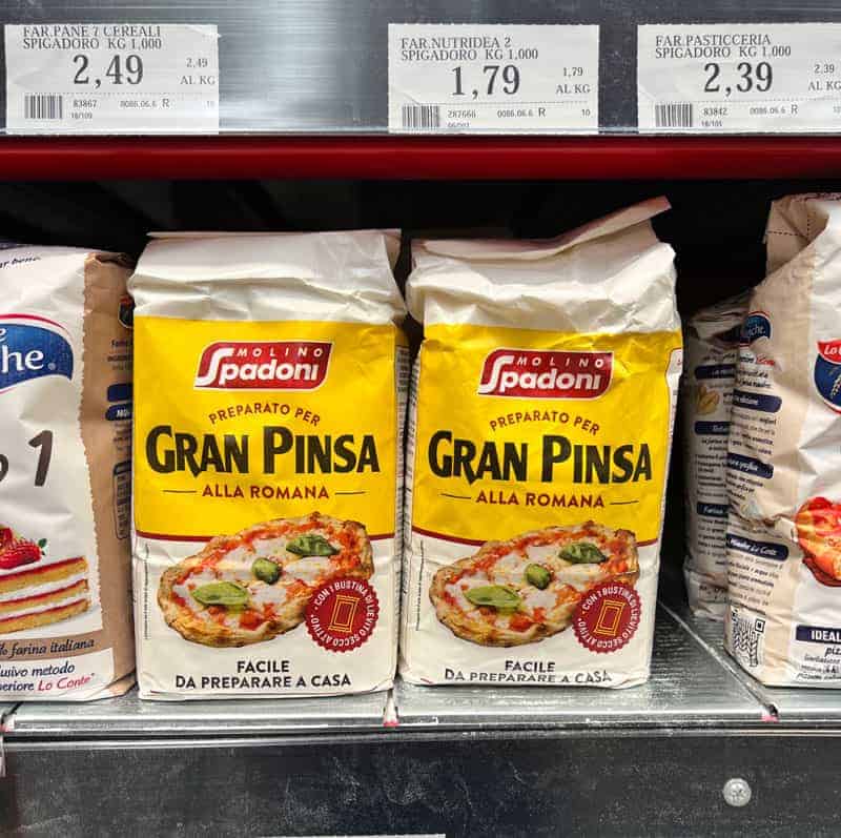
<question>does the qr code on package exceed 30 inches in distance from the camera</question>
<answer>No.</answer>
<question>Tell me how far into the scene the price tag located at <493, 78> sits, measured from the camera. Roughly is fine.</question>
<answer>Close to 16 inches.</answer>
<question>Can you tell how far the cream colored flour bag located at <539, 456> is from the camera? Roughly is fine.</question>
<answer>It's 18 inches away.</answer>
<question>what is distance of the spot at <307, 152> to the camera
Roughly is fine.</question>
<answer>17 inches from the camera.</answer>
<question>Find the distance between the spot at <187, 468> and the camera. Roughly is fine.</question>
<answer>18 inches from the camera.</answer>
<question>In three-dimensional space, how far apart are the cream colored flour bag located at <539, 456> and the spot at <669, 76>? Roughly is fine.</question>
<answer>About 6 inches apart.</answer>
<question>Where along the depth axis is the spot at <669, 76>, counting from the camera? Roughly is fine.</question>
<answer>That's 16 inches.</answer>
